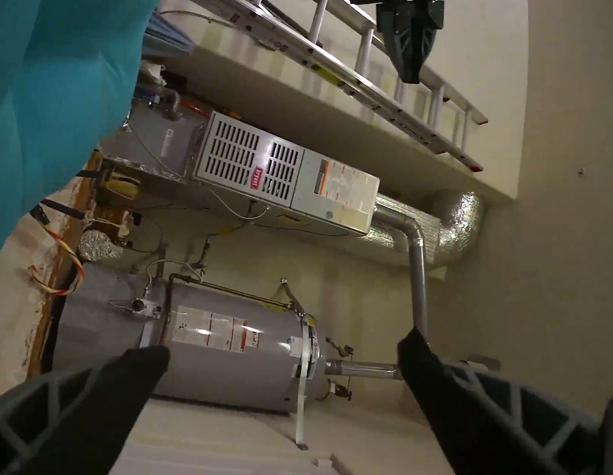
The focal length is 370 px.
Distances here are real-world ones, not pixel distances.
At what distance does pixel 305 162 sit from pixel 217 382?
125.6 cm

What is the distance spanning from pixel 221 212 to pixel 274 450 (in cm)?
135.0

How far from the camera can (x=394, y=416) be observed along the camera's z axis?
2.719 metres

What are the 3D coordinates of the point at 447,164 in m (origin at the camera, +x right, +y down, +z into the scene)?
(0.908, -0.473, 2.350)

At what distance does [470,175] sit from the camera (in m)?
2.414

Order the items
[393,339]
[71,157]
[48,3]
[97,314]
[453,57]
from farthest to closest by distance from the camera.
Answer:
[393,339] > [453,57] > [97,314] > [71,157] > [48,3]

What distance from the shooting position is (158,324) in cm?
165.6

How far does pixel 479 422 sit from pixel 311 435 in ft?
6.913

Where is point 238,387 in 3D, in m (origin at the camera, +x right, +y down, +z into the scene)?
(-0.359, 0.802, 1.876)

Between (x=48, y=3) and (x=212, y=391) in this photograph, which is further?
(x=212, y=391)

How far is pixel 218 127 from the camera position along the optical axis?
174.7 centimetres

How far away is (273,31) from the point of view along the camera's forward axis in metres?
1.558

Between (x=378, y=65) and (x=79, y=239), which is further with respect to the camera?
(x=378, y=65)

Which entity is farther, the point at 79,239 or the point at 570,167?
the point at 570,167

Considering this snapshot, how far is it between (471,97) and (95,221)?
2425 millimetres

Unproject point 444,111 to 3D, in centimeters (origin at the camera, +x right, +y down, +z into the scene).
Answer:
(88.2, -80.4, 230.9)

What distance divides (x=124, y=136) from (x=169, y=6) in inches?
26.02

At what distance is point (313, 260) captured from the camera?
8.818 feet

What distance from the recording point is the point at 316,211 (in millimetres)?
1937

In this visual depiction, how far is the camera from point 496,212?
2.678 m

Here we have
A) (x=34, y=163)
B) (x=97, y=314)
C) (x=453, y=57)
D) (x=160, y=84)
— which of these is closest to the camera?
(x=34, y=163)

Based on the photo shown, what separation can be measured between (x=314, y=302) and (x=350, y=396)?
2.324 ft

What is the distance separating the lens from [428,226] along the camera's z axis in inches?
97.79
